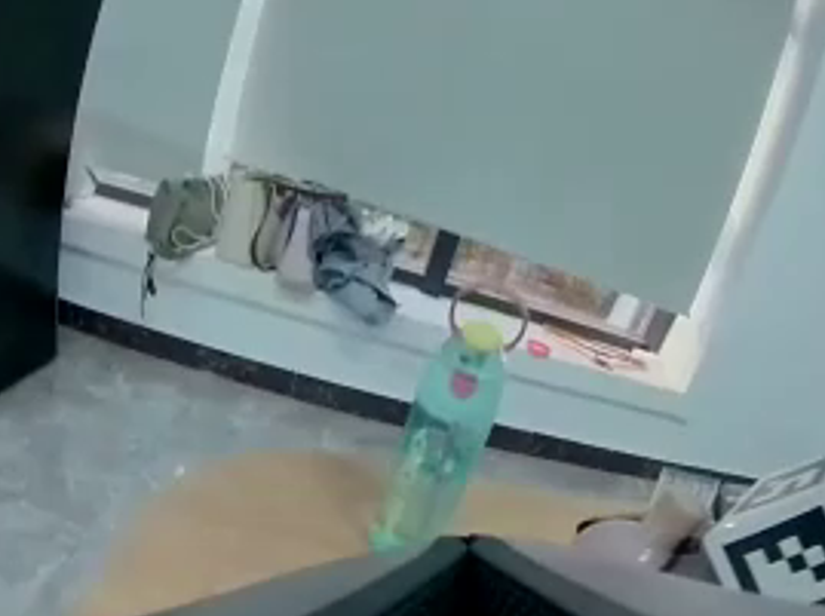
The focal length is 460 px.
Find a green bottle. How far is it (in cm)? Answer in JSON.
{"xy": [443, 433], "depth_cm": 39.4}
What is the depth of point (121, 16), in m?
1.19
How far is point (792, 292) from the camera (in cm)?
146.0
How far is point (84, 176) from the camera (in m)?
1.28
